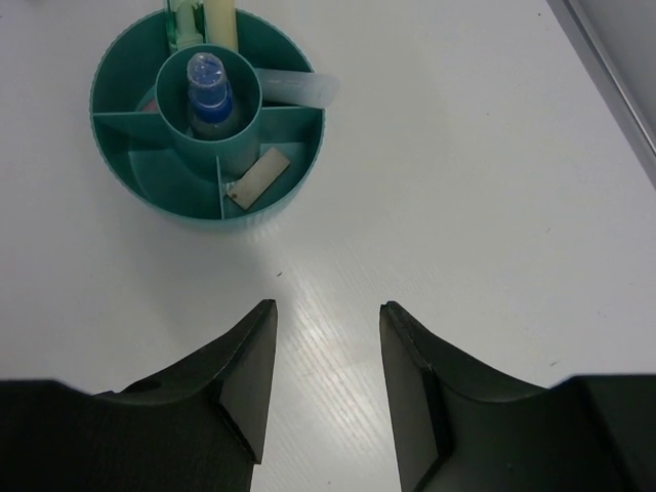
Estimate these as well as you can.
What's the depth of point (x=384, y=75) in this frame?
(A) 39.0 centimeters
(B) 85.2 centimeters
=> (A)
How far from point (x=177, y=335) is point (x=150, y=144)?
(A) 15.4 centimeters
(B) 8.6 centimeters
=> (A)
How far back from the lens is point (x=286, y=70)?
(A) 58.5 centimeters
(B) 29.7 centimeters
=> (B)
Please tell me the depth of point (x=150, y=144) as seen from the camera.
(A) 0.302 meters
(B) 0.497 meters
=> (A)
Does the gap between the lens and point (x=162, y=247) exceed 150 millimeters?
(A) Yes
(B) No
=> (A)
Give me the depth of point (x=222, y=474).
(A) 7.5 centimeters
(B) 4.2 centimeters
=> (A)
